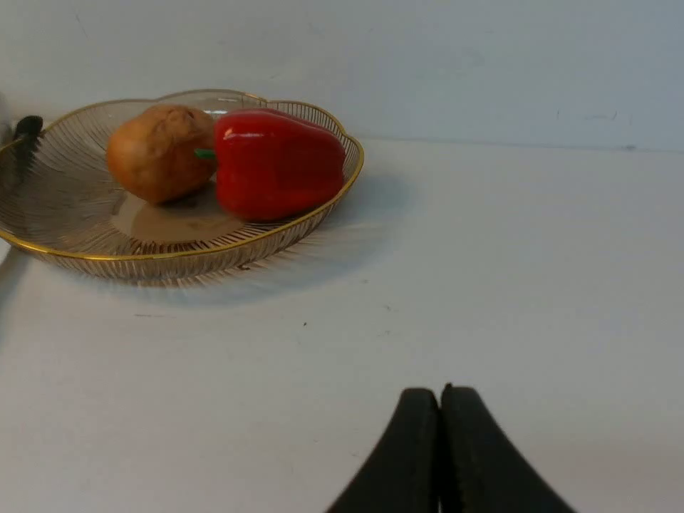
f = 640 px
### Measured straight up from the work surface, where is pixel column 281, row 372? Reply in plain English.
It's 0 mm up.

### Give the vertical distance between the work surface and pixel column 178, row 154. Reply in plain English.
It's 46 mm up.

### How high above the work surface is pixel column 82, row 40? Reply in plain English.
It's 73 mm up.

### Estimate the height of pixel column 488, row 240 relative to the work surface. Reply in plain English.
Its height is 0 mm.

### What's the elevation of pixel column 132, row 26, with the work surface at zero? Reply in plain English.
It's 87 mm up.

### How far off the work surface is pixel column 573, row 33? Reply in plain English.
It's 101 mm up.

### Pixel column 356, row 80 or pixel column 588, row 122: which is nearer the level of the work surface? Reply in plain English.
Pixel column 588, row 122 is lower.

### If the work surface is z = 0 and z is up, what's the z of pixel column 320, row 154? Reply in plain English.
Its height is 48 mm.

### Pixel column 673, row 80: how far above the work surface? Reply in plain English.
Its height is 67 mm.

